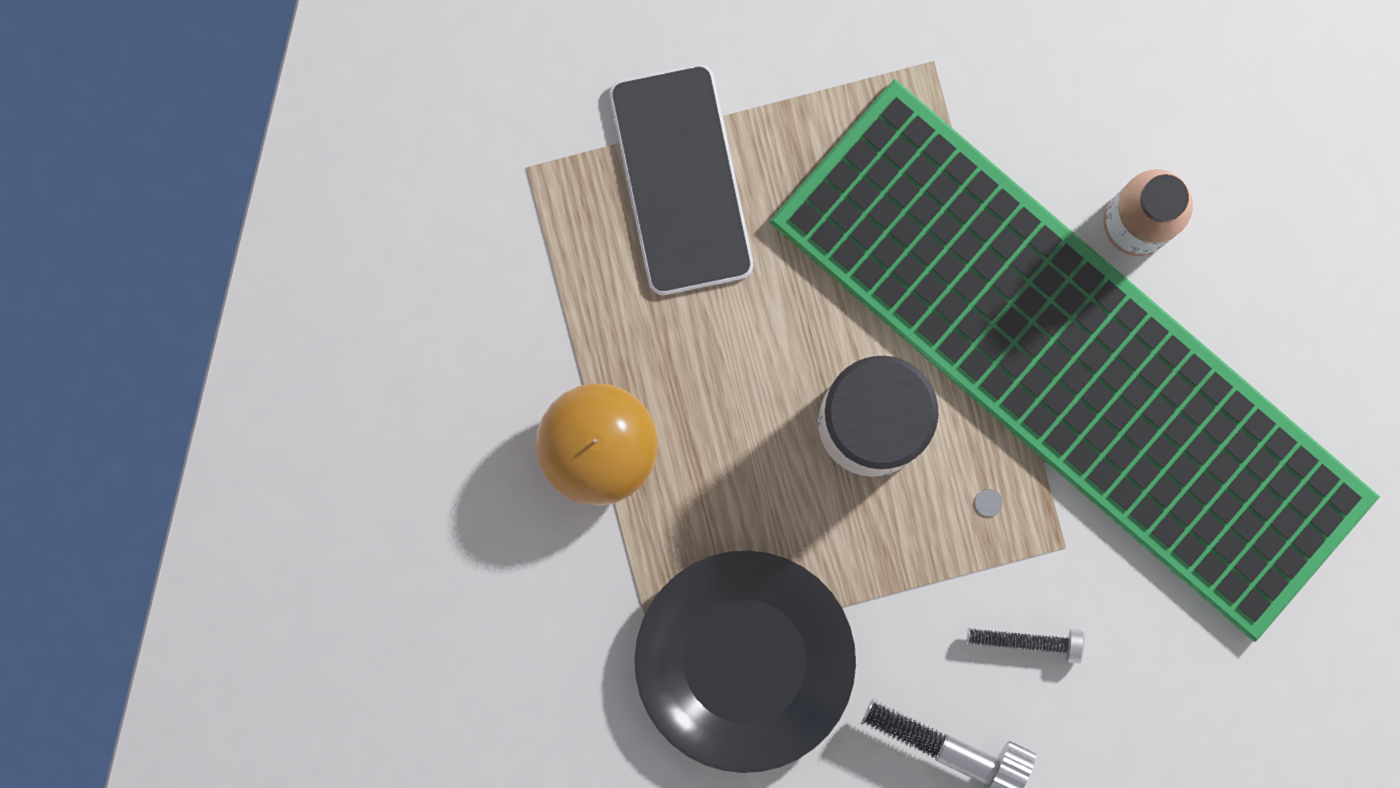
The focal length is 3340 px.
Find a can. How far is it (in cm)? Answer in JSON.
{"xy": [878, 416], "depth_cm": 215.8}
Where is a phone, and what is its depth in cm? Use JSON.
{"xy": [681, 179], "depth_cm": 227.1}
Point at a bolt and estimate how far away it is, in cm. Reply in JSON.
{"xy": [955, 750], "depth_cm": 222.1}
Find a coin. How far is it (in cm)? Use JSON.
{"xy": [988, 502], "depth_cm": 226.3}
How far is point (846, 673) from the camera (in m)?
2.236
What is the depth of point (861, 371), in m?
2.160
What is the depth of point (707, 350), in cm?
227.1
